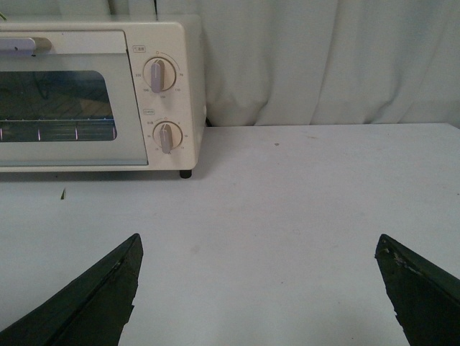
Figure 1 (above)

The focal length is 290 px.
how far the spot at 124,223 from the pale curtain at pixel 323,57 41.9 cm.
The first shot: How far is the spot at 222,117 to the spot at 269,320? 40.9 cm.
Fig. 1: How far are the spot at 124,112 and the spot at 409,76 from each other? 50.3 cm.
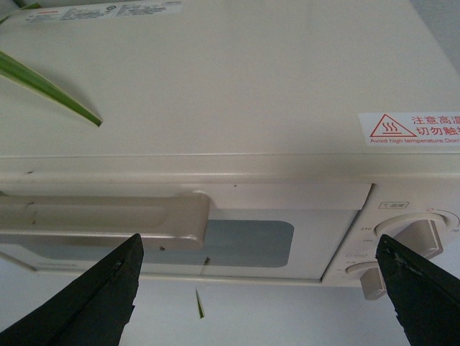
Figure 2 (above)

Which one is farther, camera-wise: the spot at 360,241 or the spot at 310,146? The spot at 360,241.
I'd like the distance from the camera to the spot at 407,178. 12.3 cm.
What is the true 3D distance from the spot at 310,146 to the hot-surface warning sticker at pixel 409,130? 4.8 cm.
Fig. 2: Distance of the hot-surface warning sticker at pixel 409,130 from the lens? 13.6 cm.
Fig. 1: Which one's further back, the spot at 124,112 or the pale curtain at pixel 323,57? The pale curtain at pixel 323,57.
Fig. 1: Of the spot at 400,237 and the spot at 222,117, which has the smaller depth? The spot at 400,237.
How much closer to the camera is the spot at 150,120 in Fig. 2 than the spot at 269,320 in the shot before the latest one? 8.1 cm.
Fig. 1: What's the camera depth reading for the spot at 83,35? 29.3 cm.
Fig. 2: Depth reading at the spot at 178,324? 27.8 cm.
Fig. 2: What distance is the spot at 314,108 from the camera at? 14.9 cm.
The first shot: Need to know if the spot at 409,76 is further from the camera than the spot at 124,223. Yes.
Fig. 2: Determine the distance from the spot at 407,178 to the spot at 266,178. 6.1 cm.
